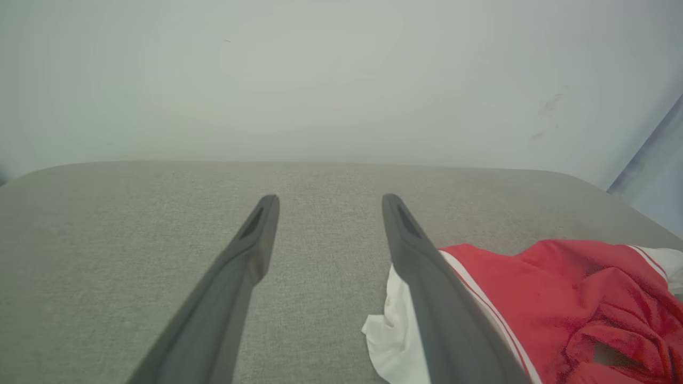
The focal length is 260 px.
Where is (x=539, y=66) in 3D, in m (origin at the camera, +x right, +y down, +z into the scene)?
(0.512, -0.298, 0.640)

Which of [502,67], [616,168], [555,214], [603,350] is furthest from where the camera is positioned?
[616,168]

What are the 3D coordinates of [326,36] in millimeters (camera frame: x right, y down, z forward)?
(-26, -298, 520)

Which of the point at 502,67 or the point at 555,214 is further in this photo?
the point at 502,67

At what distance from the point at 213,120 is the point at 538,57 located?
79.9 centimetres

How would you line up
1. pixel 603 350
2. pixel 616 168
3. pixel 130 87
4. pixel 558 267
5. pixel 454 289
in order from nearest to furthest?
pixel 454 289 → pixel 603 350 → pixel 558 267 → pixel 130 87 → pixel 616 168

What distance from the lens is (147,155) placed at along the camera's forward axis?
58.7cm

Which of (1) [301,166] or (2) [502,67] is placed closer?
(1) [301,166]

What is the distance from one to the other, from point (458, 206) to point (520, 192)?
6.56 inches

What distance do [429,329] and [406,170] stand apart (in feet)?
1.417

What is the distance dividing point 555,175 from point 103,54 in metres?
0.973

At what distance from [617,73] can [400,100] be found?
665mm

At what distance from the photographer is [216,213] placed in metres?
0.309

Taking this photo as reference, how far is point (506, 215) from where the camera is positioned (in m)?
0.382

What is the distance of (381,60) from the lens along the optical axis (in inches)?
22.25

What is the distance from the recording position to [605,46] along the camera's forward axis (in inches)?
25.21

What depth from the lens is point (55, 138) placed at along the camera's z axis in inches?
20.84

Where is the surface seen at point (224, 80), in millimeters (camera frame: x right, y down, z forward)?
(-235, -212, 531)

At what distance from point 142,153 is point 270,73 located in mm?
349

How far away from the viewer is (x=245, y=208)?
0.320m

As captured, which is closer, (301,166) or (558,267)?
(558,267)

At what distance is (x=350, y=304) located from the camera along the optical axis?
0.757ft

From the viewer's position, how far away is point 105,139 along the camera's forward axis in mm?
551
